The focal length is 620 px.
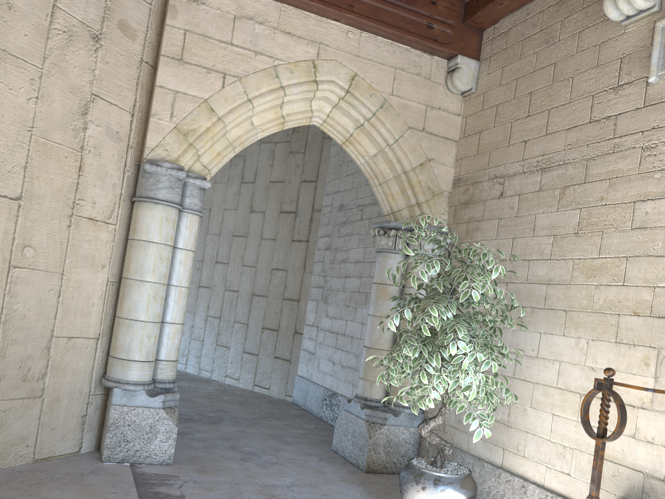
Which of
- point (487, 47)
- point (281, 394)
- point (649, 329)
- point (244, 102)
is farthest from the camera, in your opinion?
point (281, 394)

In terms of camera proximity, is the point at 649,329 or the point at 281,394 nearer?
the point at 649,329

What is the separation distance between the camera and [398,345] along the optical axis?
11.0 ft

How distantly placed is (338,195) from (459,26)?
7.95ft

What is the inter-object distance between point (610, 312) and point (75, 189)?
2853 mm

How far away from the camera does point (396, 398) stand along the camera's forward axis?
3.05m

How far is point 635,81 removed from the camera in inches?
123

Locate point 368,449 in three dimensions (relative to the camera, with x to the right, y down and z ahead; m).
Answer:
(0.24, 1.34, 4.10)

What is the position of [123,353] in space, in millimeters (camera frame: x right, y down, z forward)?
(-1207, 599, 3533)

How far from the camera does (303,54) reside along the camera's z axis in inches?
160

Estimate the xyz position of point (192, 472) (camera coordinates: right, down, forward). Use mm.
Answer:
(-814, 1292, 3528)

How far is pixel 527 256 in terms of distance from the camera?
3.62m

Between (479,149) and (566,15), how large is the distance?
0.96m

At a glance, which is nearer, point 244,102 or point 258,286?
point 244,102

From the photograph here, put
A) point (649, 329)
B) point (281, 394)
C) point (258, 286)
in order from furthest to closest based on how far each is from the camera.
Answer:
1. point (258, 286)
2. point (281, 394)
3. point (649, 329)

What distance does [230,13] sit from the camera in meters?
3.89

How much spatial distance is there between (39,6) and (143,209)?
3.76ft

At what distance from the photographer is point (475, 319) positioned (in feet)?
10.4

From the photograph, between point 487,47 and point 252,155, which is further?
point 252,155

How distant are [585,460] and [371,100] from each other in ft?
8.51

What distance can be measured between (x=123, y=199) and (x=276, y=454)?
1992mm

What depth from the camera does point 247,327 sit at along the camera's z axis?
7226 millimetres

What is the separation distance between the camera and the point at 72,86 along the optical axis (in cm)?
333
